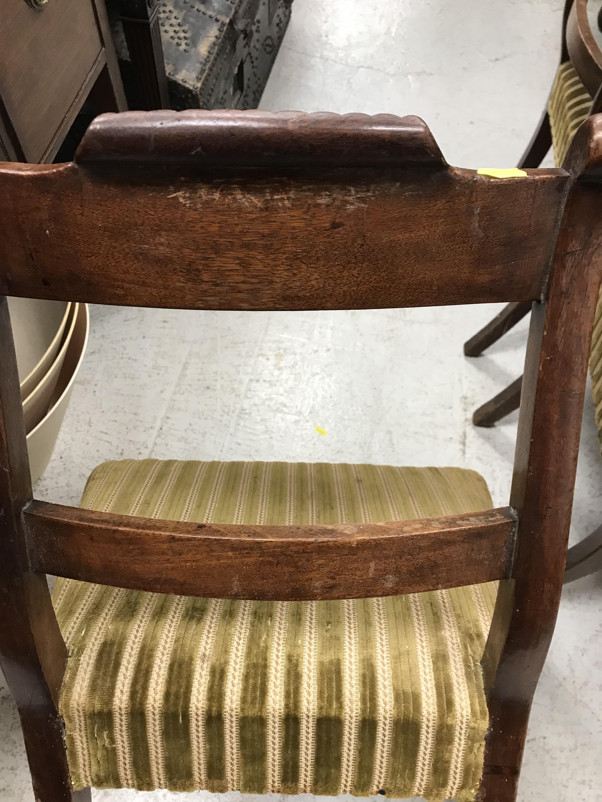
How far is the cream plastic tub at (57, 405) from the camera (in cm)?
108.6
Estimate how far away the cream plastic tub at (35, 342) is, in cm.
115.8
